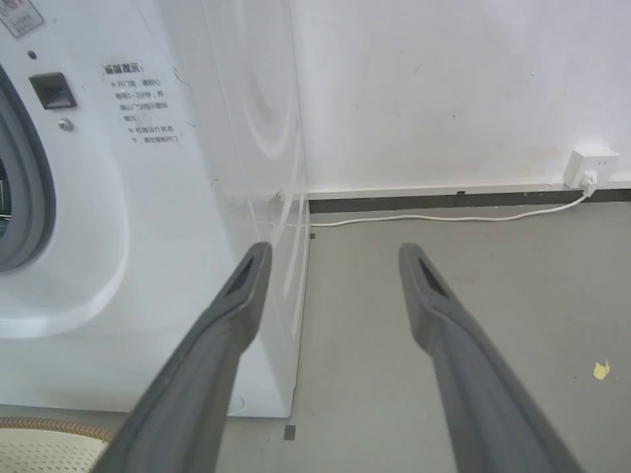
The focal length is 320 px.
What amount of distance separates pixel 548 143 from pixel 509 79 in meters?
0.193

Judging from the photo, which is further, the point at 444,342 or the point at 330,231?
the point at 330,231

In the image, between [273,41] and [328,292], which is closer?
[273,41]

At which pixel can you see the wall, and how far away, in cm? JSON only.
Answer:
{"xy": [465, 79], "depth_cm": 64.3}

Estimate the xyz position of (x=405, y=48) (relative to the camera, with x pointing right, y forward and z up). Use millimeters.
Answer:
(176, 621, 370)

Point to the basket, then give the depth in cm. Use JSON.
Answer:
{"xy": [6, 434], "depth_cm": 37.4}

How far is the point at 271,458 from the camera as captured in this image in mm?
459

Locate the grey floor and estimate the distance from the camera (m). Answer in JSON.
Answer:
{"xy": [497, 296], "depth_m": 0.623}

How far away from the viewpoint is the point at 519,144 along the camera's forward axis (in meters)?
0.717

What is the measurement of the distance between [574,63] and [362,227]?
0.558m

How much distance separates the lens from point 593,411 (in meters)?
0.453

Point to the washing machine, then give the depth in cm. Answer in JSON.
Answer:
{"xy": [104, 230], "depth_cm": 27.6}

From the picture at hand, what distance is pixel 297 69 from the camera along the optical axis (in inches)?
26.12

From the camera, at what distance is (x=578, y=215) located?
76.4 cm

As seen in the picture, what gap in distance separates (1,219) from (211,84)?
36.7 centimetres

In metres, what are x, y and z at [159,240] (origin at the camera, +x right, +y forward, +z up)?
(-0.122, 0.253, -0.003)

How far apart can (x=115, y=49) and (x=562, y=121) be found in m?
0.846

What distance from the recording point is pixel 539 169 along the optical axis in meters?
0.753

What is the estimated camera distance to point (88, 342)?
35.7 cm

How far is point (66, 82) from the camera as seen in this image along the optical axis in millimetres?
200

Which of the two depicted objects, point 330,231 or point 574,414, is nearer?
point 574,414
